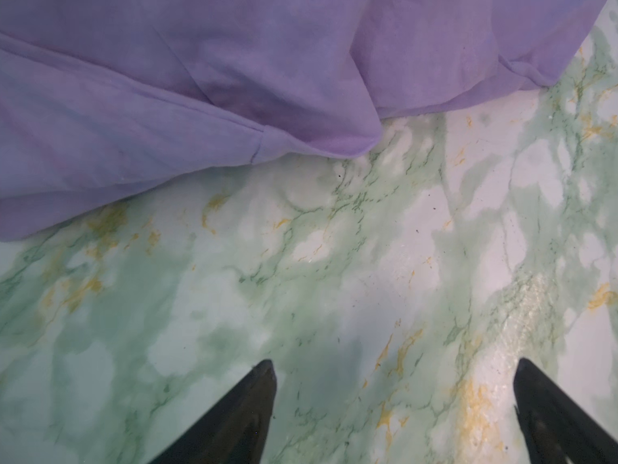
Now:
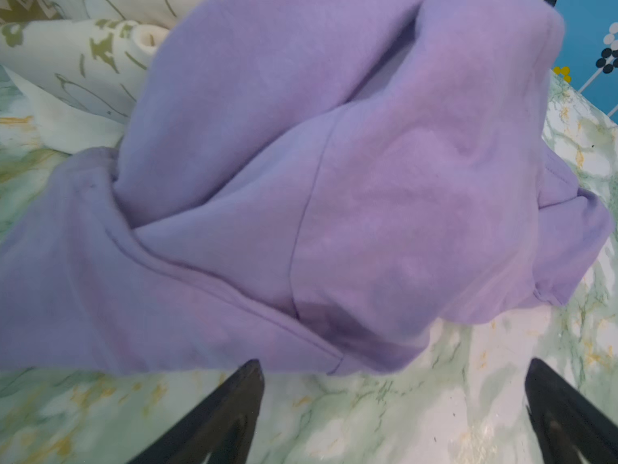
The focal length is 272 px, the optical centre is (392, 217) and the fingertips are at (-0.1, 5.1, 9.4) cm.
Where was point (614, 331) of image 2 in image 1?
out of view
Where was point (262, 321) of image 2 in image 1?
[165, 104]
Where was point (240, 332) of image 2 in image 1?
[150, 120]
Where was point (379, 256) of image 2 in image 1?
out of view
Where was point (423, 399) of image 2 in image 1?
[400, 201]
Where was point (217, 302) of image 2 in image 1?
[109, 88]
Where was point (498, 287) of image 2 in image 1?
[444, 50]
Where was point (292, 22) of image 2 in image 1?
out of view
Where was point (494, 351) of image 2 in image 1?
[472, 146]
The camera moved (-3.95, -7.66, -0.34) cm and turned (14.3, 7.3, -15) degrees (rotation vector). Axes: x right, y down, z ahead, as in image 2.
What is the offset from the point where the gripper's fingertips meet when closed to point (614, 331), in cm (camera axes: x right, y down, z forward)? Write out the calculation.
Same point in image 1: out of view, so can't triangulate
Depth: about 23.2 cm
Right of the camera: about 18.8 cm
Down from the camera: about 9.1 cm
Offset = (right, down, depth) - fingertips = (18.8, 9.1, 23.2) - (-0.1, 5.1, 9.4) = (18.9, 4.0, 13.8) cm
Would the fingertips close on that exact spot? no
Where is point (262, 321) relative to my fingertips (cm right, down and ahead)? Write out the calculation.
Same point in image 1: (165, 104)
Lens distortion: small
Corrected for the turn = (165, 104) rotated by (-14.3, -7.3, 15) degrees = (157, 111)
Shift in y = 111 - 321 = -210 px
Pixels from centre = 111 - 217 = -106 px
Depth = (focal length * move down - pixels from centre * move ahead) / shift = (272 * (-7.66) - (-106) * (-0.34)) / (-210) = (-2083.52 - 36.04) / (-210) = -2119.56 / (-210) = 10.1 cm
Right of the camera: about -4.9 cm
Down from the camera: about 3.6 cm
Offset = (right, down, depth) - fingertips = (-4.9, 3.6, 10.1) - (-0.1, 5.1, 9.4) = (-4.8, -1.5, 0.7) cm
Would the fingertips close on that exact spot? maybe
